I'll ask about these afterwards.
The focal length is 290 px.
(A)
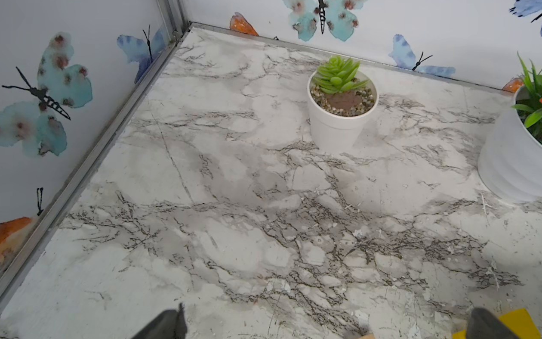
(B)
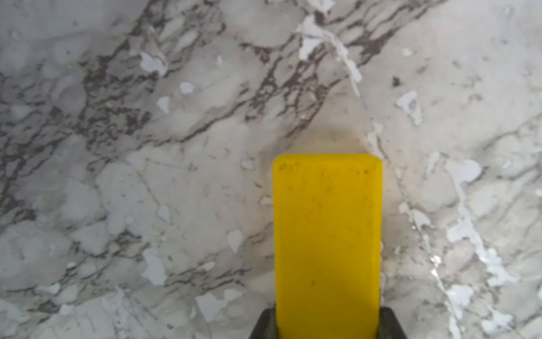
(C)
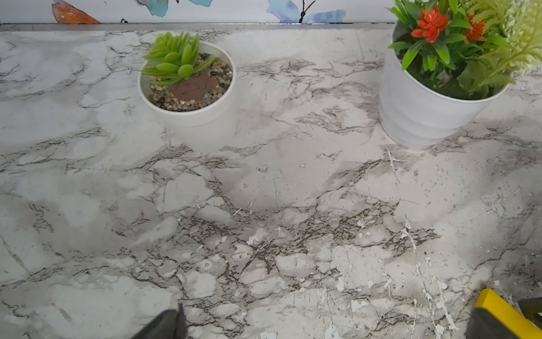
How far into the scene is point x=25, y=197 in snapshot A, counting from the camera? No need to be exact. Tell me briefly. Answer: Approximately 421 mm.
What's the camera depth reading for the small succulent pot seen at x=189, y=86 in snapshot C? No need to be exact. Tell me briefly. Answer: Somewhere near 300 mm.
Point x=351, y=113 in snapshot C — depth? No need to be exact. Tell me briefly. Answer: Roughly 379 mm.
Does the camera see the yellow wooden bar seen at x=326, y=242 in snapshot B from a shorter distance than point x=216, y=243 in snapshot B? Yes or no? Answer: Yes
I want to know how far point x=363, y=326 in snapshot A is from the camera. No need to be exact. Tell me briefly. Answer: It's roughly 305 mm from the lens.
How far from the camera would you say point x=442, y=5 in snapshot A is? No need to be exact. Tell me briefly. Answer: Roughly 425 mm from the viewpoint.
